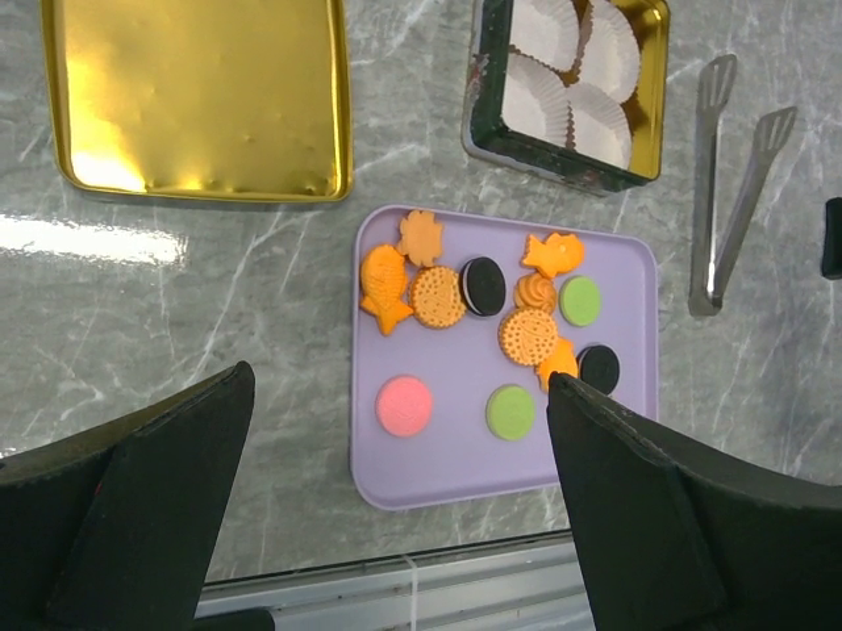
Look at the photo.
1. Would pulling the gold square tin at pixel 208,99 to the left bring it closer to the centre of the photo?
no
2. A crop window starts centred on the image; to move it farther from the gold square tin at pixel 208,99, should it slide right or left?
right
